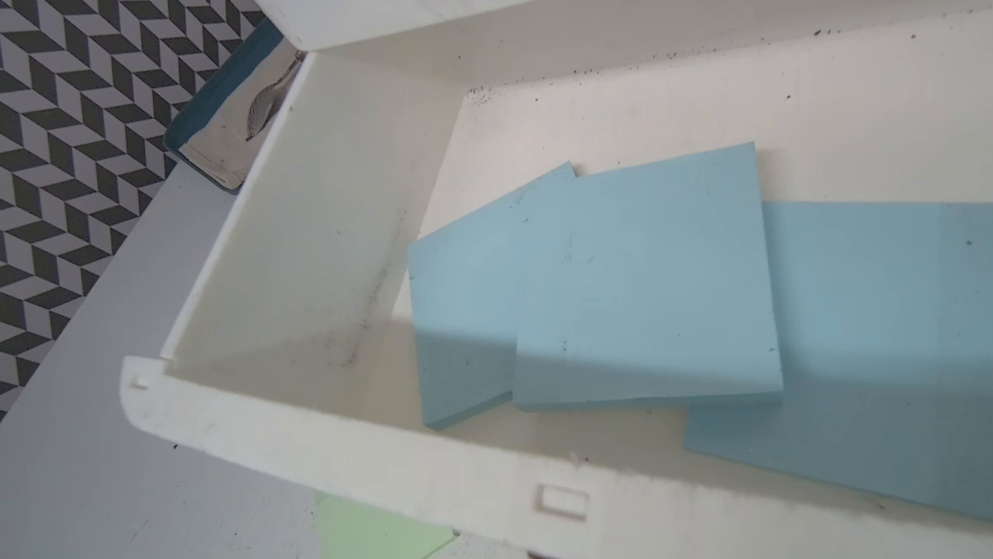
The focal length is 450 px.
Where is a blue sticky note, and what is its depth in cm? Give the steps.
Location: (649, 302)
Endpoints: (526, 281), (768, 272)
Size in pixels = sqrt((768 - 526)^2 + (281 - 272)^2) = 242 px
Actual size ≈ 6.9 cm
Depth = focal length * actual size / size in pixels = 450 * 6.9 / 242 = 12.8 cm
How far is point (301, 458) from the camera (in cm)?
10.1
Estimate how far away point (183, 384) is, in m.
0.12
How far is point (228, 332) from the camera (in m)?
0.13
